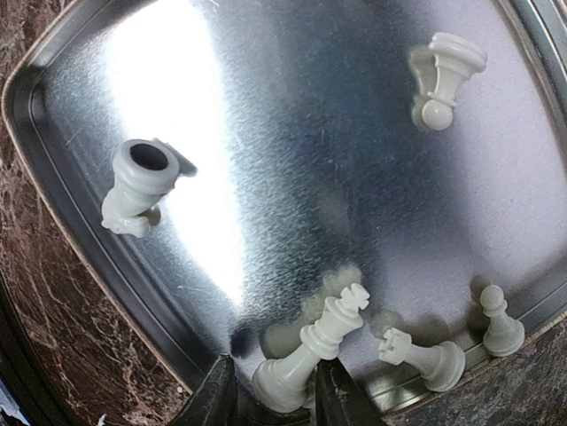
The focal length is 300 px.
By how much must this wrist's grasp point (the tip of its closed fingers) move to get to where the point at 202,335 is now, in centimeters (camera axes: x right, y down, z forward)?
(-2.6, -0.9, 0.4)

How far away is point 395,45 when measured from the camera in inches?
2.73

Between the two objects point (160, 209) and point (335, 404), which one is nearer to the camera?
point (335, 404)

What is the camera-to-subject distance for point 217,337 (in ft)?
0.32

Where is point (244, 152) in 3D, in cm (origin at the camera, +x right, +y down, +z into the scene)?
(-0.8, -1.7, 8.1)

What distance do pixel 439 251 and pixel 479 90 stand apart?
1.97 inches

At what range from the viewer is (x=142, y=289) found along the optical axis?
9.1cm

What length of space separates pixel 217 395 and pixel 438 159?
0.09 metres

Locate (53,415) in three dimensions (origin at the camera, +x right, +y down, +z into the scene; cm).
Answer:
(-15.1, 13.7, 13.6)

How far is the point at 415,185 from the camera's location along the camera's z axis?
7.9 centimetres

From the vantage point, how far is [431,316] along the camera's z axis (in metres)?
0.09

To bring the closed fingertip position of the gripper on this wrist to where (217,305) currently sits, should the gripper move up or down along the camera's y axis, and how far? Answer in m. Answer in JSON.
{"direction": "up", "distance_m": 0.022}

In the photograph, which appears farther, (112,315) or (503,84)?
(112,315)

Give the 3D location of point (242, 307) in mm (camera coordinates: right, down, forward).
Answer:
(-11, 30, 94)

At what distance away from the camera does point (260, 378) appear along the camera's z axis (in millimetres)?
90

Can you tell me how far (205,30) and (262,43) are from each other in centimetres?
1.7

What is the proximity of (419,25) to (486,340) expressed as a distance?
0.10m

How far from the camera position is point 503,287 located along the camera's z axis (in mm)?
84

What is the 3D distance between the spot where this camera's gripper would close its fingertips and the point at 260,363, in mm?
8

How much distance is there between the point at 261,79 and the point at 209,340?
0.279 ft

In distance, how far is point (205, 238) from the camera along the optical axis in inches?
3.48

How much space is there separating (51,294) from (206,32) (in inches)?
4.73

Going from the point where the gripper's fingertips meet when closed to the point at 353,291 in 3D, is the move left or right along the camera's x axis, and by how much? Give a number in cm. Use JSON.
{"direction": "right", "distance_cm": 2.2}

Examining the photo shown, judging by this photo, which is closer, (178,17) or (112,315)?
(178,17)

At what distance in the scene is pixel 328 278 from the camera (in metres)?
0.09
